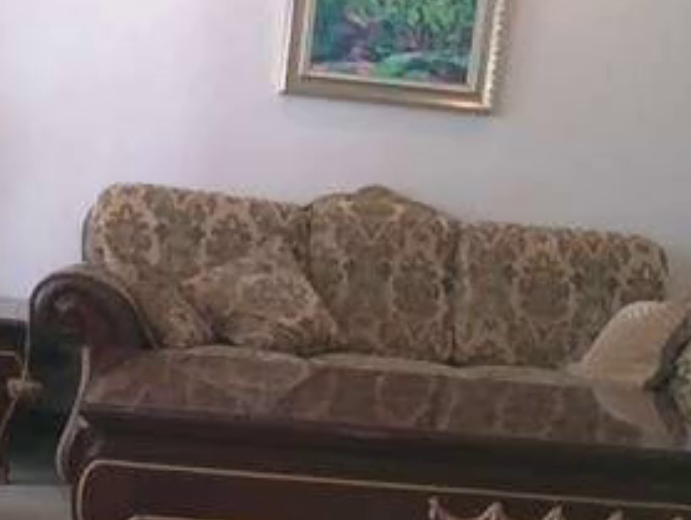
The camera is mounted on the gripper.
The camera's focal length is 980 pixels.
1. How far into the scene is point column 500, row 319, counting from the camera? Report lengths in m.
Looks like 3.552 meters.
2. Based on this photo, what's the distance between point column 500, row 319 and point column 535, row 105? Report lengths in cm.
My estimate is 89.0 centimeters.
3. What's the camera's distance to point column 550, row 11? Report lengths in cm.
It's roughly 393.3 centimeters from the lens.
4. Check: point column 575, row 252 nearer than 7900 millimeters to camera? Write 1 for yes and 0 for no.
1
